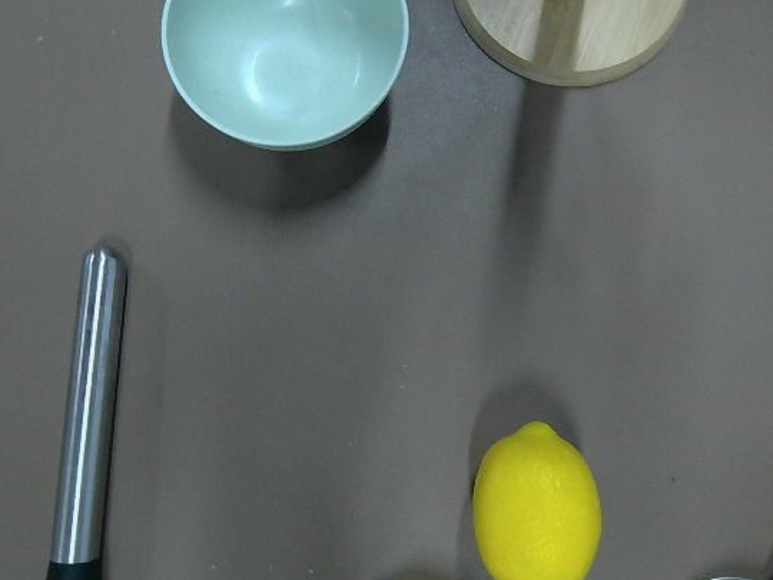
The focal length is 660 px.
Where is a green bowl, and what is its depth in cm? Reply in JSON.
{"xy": [288, 26], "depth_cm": 40.9}
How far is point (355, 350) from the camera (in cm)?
38.8
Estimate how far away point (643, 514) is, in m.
0.374
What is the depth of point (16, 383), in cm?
38.7
